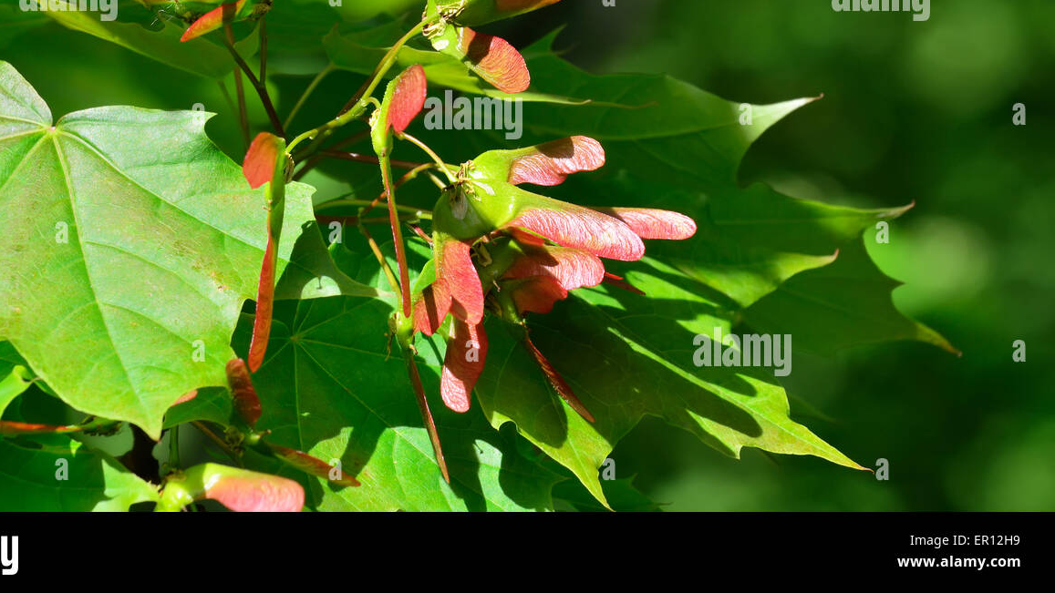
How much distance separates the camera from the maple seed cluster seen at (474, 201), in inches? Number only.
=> 10.6
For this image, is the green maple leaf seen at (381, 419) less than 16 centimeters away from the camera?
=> No
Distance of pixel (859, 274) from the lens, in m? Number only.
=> 0.347
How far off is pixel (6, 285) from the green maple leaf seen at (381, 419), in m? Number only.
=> 0.072
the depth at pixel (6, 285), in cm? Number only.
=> 26.5
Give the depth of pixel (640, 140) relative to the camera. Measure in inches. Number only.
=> 13.6
